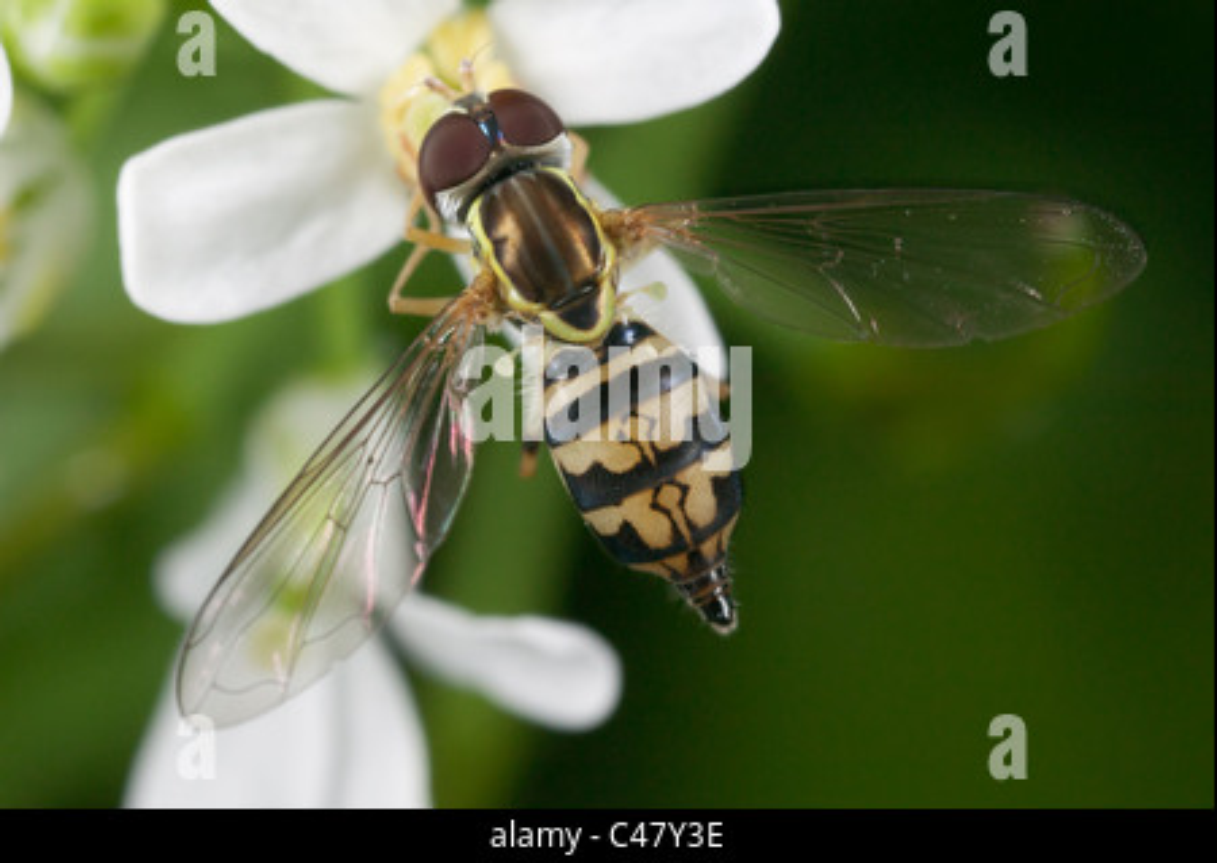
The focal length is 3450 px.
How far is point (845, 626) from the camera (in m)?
0.05
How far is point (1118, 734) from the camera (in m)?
0.05
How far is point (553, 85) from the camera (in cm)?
4.0
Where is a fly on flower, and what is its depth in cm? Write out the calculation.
Location: (577, 304)
Endpoints: (187, 637), (1088, 206)
Span in the image = √((1088 - 187)² + (637 - 206)²) = 999 px
Actual span ≈ 1.1 cm
Distance = focal length × actual span / span in the image = 3450 × 1.1 / 999 = 3.8 cm
